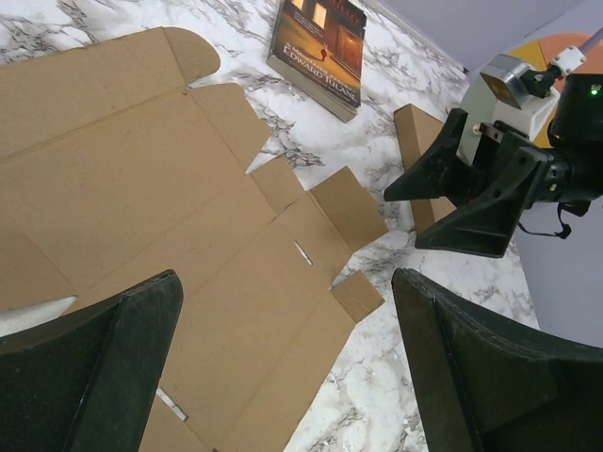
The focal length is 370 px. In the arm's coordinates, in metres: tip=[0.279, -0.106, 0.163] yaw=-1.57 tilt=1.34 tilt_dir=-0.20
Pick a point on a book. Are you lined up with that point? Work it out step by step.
Book: at (315, 52)
Where the gripper would land if it went straight down: (152, 322)
Gap right in the picture ≈ 0.138 m
Gap up in the picture ≈ 0.331 m
Picture right, in the arm's axes = (cos(yaw), sin(yaw)) = (cos(-1.57), sin(-1.57)) = (0.001, -1.000)
Picture up, in the arm's axes = (-sin(yaw), cos(yaw)) = (1.000, 0.001)
Move = gap right × picture right + gap up × picture up = 0.138 × (0.001, -1.000) + 0.331 × (1.000, 0.001) = (0.331, -0.138) m
Goal = tip + move = (0.279, -0.106) + (0.331, -0.138) = (0.610, -0.244) m
Distance to move = √(0.331² + (-0.138)²) = 0.359 m
Lined up (within 0.02 m)? 0.359 ≥ 0.02, so no
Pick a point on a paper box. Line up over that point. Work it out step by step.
Paper box: at (126, 187)
Where the gripper would land if it went straight down: (152, 322)
Gap right in the picture ≈ -0.033 m
Gap up in the picture ≈ 0.094 m
Picture right, in the arm's axes = (cos(yaw), sin(yaw)) = (cos(-1.57), sin(-1.57)) = (0.001, -1.000)
Picture up, in the arm's axes = (-sin(yaw), cos(yaw)) = (1.000, 0.001)
Move = gap right × picture right + gap up × picture up = -0.033 × (0.001, -1.000) + 0.094 × (1.000, 0.001) = (0.094, 0.033) m
Goal = tip + move = (0.279, -0.106) + (0.094, 0.033) = (0.373, -0.073) m
Distance to move = √(0.094² + 0.033²) = 0.100 m
Already lined up (within 0.02 m)? 0.100 ≥ 0.02, so no
